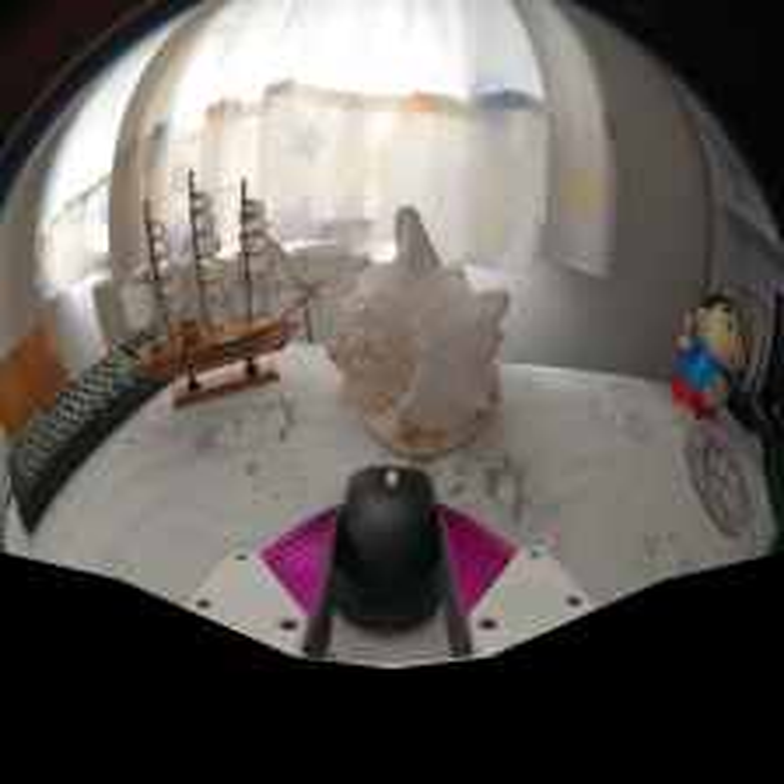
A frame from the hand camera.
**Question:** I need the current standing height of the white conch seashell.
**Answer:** 163 mm

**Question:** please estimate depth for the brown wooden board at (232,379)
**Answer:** 314 mm

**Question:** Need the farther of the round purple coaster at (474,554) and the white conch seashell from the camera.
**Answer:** the white conch seashell

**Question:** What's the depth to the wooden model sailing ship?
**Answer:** 252 mm

